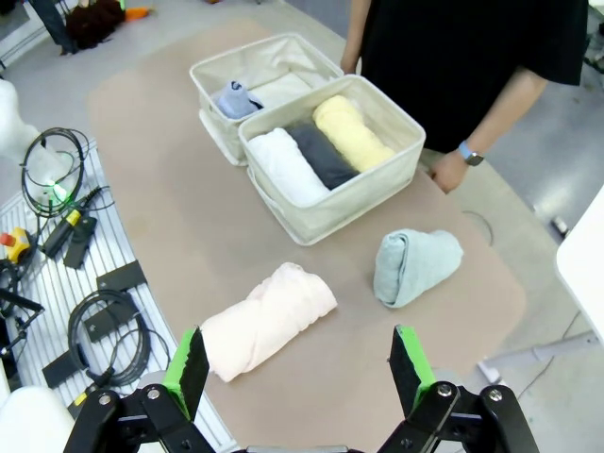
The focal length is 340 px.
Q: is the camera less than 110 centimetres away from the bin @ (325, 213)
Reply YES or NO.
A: YES
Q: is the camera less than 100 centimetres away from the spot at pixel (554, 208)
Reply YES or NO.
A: NO
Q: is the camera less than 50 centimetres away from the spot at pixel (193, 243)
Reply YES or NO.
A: NO
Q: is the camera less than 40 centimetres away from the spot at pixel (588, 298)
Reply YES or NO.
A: NO
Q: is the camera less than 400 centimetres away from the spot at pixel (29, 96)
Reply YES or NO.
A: YES
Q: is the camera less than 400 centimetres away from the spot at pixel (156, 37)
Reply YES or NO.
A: YES
